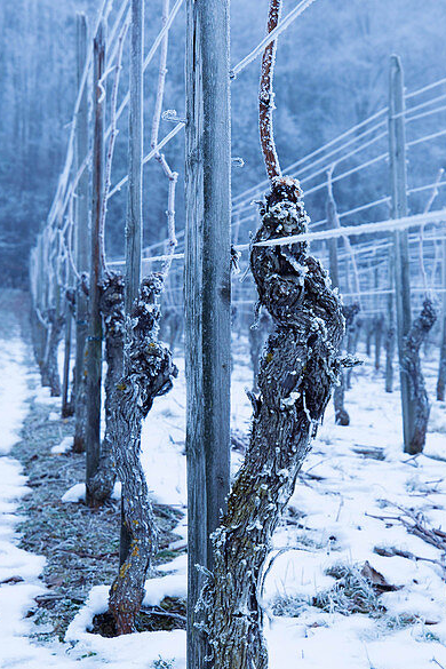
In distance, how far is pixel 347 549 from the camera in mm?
3754

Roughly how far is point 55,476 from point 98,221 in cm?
227

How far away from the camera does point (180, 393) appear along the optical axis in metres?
10.8

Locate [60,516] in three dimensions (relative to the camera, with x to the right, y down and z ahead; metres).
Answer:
(-1.13, 1.27, 4.60)

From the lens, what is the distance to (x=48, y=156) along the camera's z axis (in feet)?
140

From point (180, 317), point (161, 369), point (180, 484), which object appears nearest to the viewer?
point (161, 369)

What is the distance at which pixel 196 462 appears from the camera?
1.34m

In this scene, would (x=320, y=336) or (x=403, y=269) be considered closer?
(x=320, y=336)

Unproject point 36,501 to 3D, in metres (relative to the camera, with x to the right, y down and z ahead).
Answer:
(-1.40, 1.26, 4.99)

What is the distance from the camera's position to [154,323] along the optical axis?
3.31m

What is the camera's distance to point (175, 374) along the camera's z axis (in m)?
3.09

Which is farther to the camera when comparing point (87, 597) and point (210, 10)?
point (87, 597)

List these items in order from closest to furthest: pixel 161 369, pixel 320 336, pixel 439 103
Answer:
1. pixel 320 336
2. pixel 161 369
3. pixel 439 103

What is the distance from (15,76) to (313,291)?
4771cm

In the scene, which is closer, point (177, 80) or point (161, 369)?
point (161, 369)

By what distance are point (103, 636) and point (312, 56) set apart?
152 ft

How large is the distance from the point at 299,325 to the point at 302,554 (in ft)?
9.00

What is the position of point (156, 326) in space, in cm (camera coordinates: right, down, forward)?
(-33, -3, 340)

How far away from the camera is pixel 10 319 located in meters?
36.6

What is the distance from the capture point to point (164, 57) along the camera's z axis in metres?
2.48

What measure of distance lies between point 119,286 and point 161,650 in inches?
104

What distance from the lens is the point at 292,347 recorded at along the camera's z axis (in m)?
1.31

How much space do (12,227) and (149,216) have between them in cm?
956
